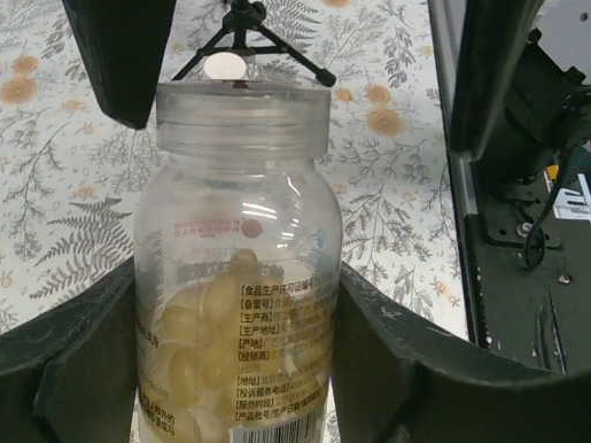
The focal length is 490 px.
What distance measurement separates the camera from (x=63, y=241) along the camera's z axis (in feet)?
1.407

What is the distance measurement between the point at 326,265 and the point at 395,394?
3.6 centimetres

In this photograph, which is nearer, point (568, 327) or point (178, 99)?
point (178, 99)

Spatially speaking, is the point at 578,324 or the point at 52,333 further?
the point at 578,324

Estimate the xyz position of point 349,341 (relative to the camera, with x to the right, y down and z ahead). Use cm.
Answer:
(1.2, 2.7, 11.4)

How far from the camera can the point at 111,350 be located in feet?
0.325

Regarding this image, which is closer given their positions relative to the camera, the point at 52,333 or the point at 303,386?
the point at 52,333

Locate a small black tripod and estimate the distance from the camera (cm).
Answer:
(249, 18), 51.6 cm

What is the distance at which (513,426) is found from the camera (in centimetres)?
5.4

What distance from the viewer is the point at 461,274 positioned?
0.472 meters

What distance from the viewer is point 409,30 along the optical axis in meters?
0.633

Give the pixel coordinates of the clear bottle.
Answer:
(238, 282)

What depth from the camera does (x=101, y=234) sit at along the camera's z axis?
17.22 inches

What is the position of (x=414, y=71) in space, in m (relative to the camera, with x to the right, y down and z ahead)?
(0.139, -0.178, 0.596)

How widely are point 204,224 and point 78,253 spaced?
0.371 metres

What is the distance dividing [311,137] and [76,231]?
1.285 ft

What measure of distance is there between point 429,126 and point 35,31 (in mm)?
477

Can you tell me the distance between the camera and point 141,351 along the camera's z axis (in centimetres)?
11.6

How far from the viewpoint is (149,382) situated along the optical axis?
0.114 meters
